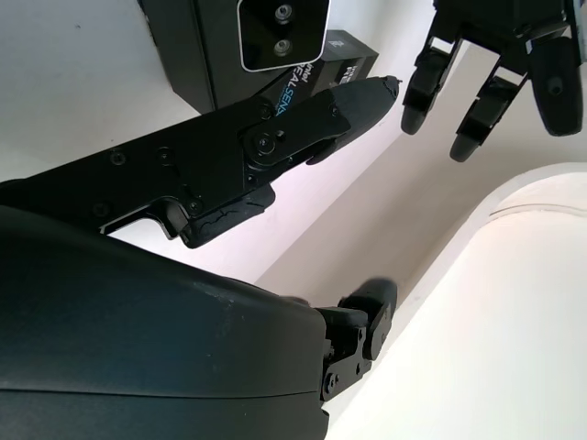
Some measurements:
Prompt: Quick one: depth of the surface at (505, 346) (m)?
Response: Roughly 0.859 m from the viewpoint.

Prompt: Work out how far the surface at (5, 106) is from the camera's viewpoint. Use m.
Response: Close to 0.133 m.

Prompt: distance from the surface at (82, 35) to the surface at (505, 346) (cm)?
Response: Around 99.6 cm.

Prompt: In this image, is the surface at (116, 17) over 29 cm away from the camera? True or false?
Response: false

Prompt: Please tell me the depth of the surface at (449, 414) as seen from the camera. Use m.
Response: The camera is 0.780 m from the surface at (449, 414).

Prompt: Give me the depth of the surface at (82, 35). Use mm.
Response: Somewhere near 136 mm.

